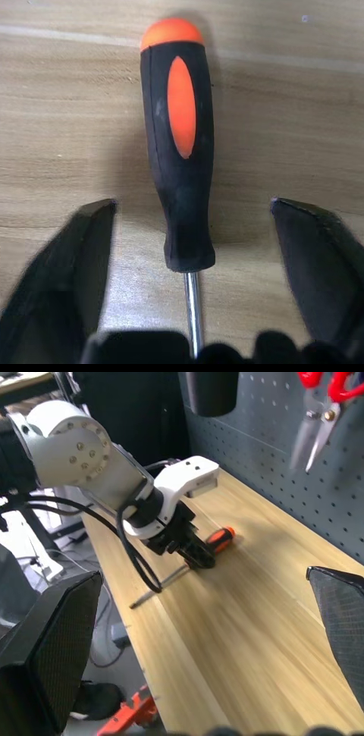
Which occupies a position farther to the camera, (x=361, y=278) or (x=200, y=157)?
(x=200, y=157)

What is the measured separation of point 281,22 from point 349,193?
7.7 cm

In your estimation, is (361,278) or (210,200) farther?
(210,200)

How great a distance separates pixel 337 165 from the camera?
127 millimetres

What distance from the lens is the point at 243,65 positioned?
0.412 ft

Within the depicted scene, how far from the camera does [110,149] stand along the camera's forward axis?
12.3 centimetres

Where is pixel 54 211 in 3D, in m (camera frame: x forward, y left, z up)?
(0.122, 0.053, -0.012)

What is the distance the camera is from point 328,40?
127mm

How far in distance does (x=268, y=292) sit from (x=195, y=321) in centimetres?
3.3

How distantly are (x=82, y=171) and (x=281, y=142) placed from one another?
0.274 ft

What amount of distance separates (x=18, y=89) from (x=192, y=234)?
0.305 ft

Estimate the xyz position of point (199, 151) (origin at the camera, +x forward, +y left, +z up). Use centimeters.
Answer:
(10.4, -0.6, 1.1)

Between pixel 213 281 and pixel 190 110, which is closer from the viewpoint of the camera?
pixel 190 110

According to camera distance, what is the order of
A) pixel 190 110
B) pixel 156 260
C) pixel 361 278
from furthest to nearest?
pixel 156 260
pixel 190 110
pixel 361 278

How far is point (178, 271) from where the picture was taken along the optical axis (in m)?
0.107

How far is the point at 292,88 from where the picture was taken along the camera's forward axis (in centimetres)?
12.7

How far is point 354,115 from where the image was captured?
0.128 metres

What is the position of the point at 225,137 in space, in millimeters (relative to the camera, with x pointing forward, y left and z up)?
(125, -18, 18)

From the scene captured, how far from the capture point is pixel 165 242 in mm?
111

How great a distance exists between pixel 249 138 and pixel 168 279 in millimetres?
68

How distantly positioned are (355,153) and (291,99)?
0.116 feet

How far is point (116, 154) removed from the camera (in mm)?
123

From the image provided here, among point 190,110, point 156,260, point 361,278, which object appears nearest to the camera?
point 361,278
